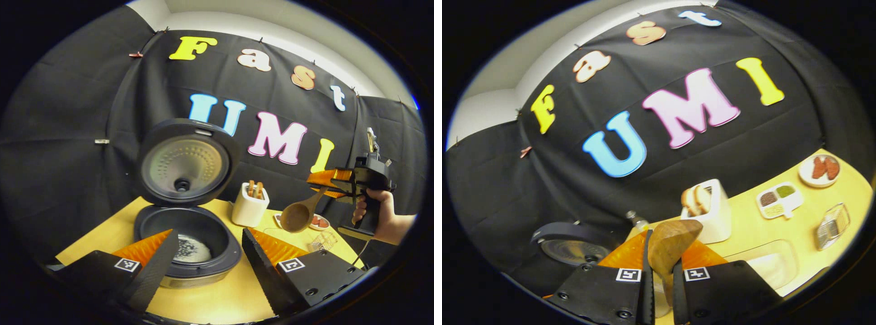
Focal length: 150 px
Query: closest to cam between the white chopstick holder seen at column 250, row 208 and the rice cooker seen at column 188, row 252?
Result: The rice cooker.
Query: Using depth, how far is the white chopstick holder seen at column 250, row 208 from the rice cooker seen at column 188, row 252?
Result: 33.2 cm.
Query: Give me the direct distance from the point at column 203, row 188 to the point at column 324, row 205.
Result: 113.9 cm.
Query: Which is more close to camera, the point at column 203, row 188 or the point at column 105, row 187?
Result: The point at column 203, row 188.
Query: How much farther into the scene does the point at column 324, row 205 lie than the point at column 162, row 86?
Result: 15.3 cm.
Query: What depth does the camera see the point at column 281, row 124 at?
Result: 79.8 cm.
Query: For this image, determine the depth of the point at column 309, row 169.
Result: 83.7 cm.
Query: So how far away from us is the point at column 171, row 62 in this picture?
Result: 72.7 cm.
